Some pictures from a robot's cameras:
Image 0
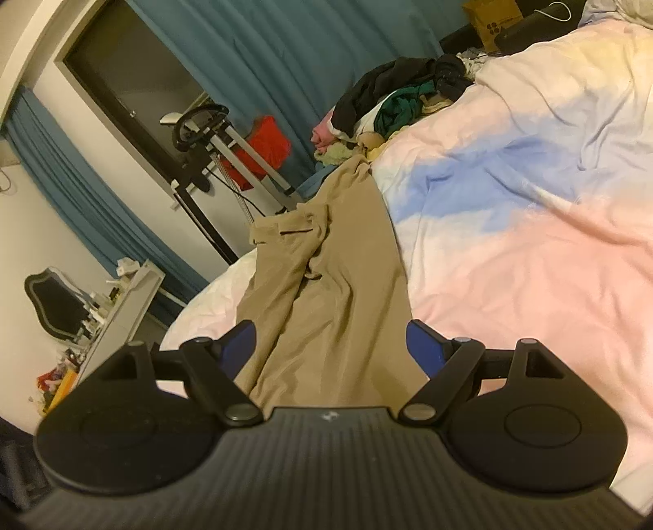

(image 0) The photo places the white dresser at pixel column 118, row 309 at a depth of 123.8 centimetres.
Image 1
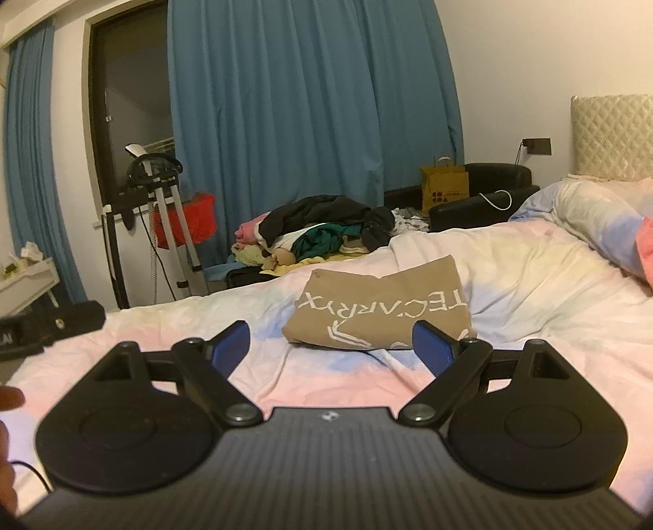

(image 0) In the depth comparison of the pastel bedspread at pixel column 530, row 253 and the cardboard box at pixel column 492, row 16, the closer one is the pastel bedspread.
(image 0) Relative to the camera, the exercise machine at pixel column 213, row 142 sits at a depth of 96.9 centimetres.
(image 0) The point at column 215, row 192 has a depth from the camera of 162.5 centimetres.
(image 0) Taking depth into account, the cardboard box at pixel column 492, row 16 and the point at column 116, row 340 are 232.9 centimetres apart.
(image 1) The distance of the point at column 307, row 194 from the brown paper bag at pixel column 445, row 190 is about 75.0 centimetres.
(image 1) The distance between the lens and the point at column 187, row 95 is 130.8 centimetres.
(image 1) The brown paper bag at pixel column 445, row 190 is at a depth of 153.1 centimetres.
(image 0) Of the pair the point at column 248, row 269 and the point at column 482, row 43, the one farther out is the point at column 482, row 43.
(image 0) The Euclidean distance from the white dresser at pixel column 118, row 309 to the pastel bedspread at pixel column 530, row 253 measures 162.8 centimetres.
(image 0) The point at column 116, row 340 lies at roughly 112.1 centimetres from the camera.
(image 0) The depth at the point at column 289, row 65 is 127.1 centimetres.
